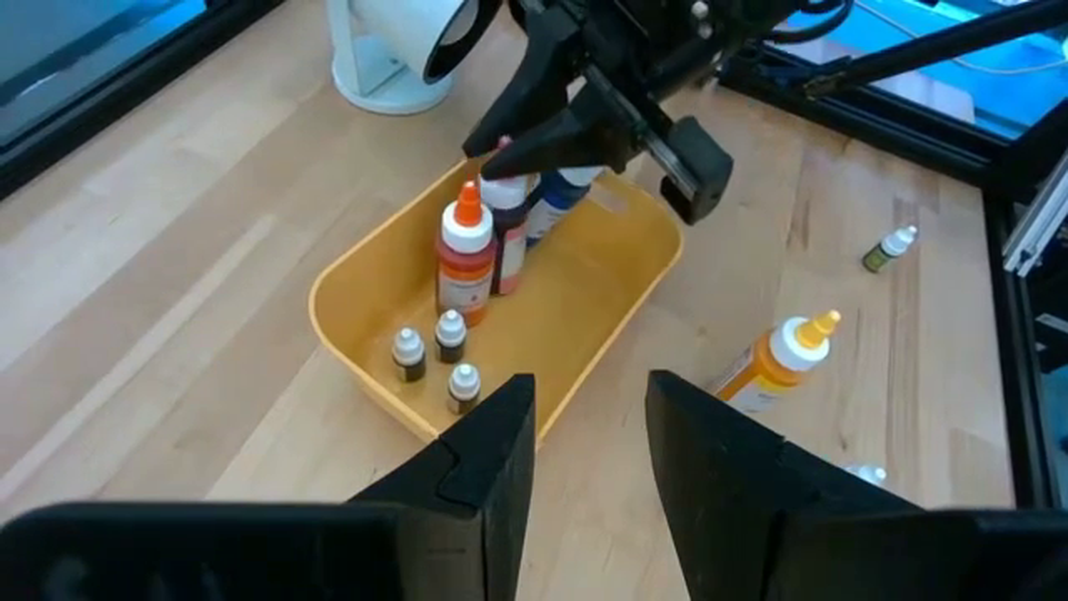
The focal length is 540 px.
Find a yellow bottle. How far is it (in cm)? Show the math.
Location: (791, 348)
Opposite edges: (760, 337), (800, 379)
Size in the image = sqrt((800 - 760)^2 + (379 - 337)^2) = 58 px
True size ≈ 3.1 cm
Depth = focal length * true size / size in the image = 540 * 3.1 / 58 = 28.9 cm
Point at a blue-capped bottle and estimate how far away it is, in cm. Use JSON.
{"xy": [561, 189], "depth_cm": 32.6}
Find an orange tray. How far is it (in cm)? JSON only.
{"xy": [594, 267], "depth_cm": 40.8}
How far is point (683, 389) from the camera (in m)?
0.095
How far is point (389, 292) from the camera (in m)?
0.328
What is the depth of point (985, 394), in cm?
41.2
